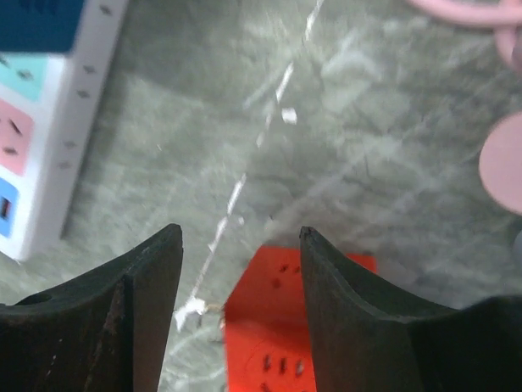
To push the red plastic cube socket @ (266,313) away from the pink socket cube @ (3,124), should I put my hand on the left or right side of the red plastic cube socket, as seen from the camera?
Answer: left
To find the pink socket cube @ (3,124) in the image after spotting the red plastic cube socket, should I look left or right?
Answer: left
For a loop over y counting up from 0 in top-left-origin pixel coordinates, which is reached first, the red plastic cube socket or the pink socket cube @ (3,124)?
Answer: the pink socket cube
